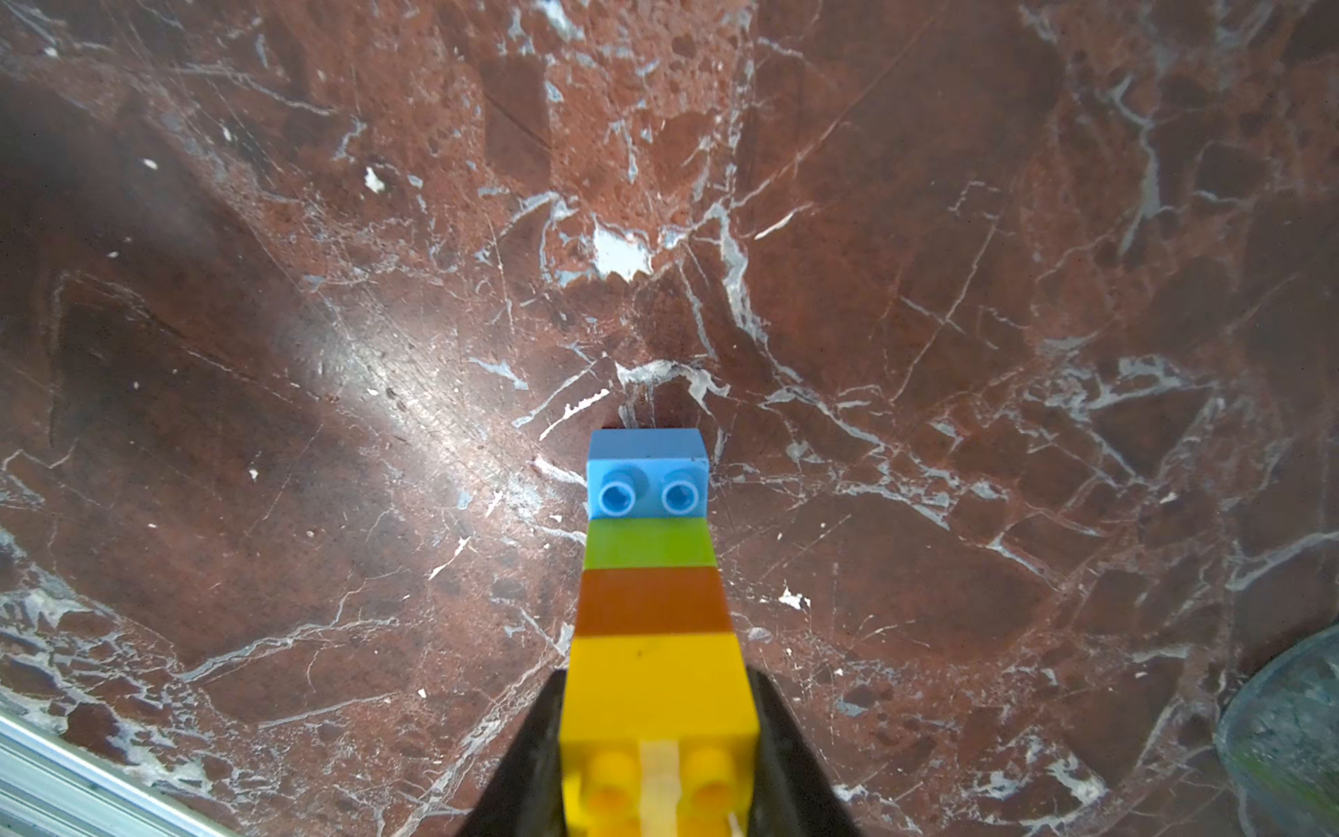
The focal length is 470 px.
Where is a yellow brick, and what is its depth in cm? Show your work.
Pixel: (657, 730)
Edge pixels: (559, 738), (757, 733)
Apparent size = √((757 - 559)² + (738 - 733)²) = 198 px
Actual size ≈ 3.2 cm
Distance from the camera = focal length × actual size / apparent size = 470 × 3.2 / 198 = 7.6 cm
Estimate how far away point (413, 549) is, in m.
0.194
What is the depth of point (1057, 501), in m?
0.202
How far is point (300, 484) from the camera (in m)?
0.182
